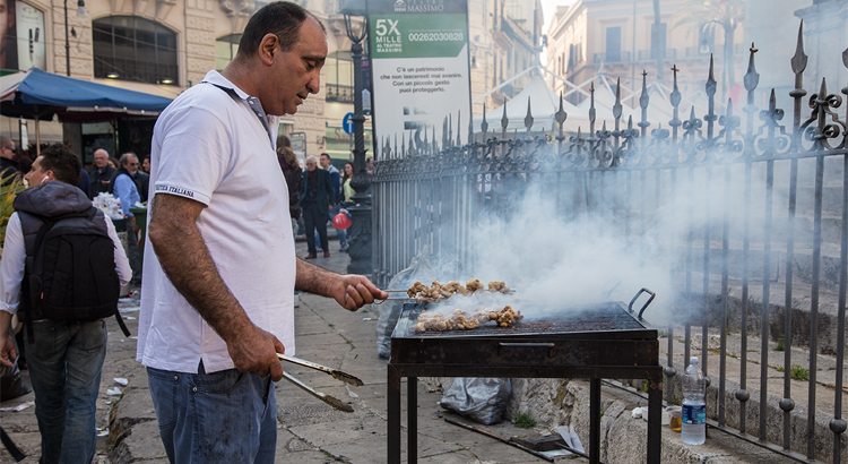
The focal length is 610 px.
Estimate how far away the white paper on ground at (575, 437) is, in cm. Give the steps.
Edge pixels: (569, 424), (583, 453)
Real size ≈ 20.4 cm
Apparent size = √((583 − 569)² + (453 − 424)²) = 32 px
Distance from the camera = focal length × real size / apparent size = 610 × 20.4 / 32 = 388.9 cm
